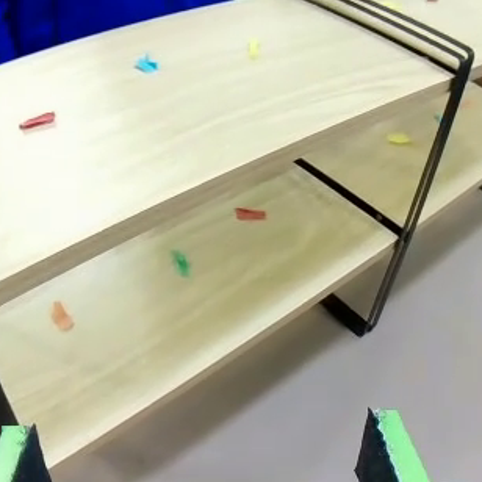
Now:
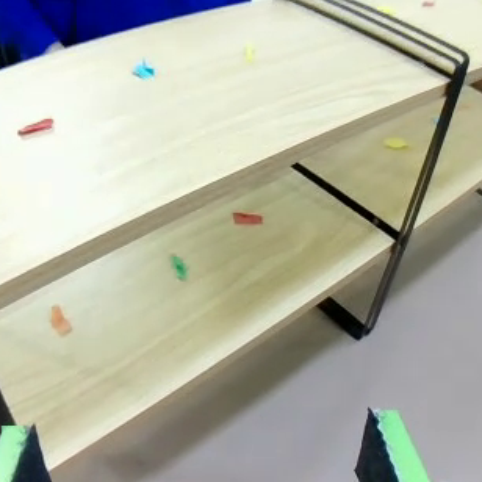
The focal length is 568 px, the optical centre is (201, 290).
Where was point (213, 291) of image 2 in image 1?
[215, 288]
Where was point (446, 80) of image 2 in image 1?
[450, 76]
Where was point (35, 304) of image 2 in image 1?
[37, 300]
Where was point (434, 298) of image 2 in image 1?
[436, 295]
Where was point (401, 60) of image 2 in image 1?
[405, 55]
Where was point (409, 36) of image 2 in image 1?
[413, 31]
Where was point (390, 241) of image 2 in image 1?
[393, 238]
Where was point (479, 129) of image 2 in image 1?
out of view
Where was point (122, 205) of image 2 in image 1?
[125, 201]
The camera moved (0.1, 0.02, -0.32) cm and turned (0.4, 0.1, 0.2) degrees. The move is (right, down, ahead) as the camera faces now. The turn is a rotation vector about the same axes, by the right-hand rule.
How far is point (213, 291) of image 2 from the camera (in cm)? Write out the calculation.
Match in image 1: (215, 288)
Lens distortion: small
Without the rotation = (215, 288) rotated by (-0.4, -0.1, -0.2) degrees = (214, 292)
Parallax in x = 214 - 213 = 1 px, too small to triangulate
Depth by eye ≈ 48.7 cm
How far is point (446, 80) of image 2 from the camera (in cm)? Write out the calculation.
Match in image 1: (450, 76)
Lens distortion: too large to triangulate
Depth by eye ≈ 39.9 cm
